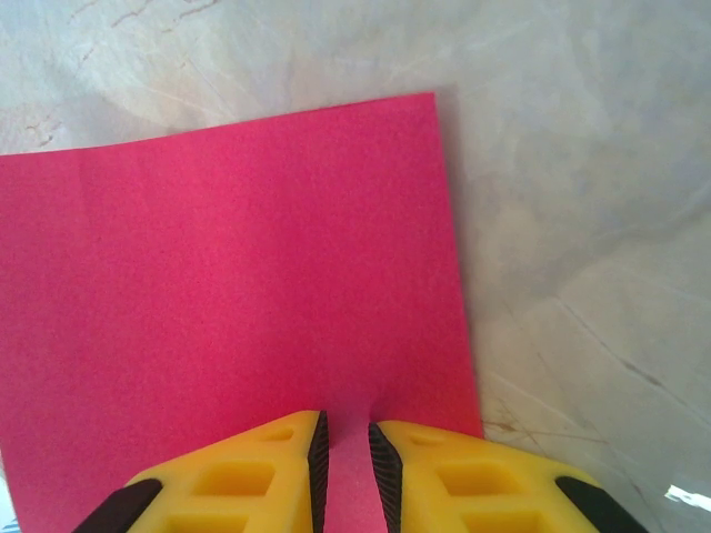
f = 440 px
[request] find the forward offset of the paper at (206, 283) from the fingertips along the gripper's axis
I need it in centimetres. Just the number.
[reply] 0.9
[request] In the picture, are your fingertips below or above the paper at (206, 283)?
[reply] below
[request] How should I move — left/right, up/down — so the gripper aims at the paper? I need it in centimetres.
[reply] left by 3.0 / up by 3.1
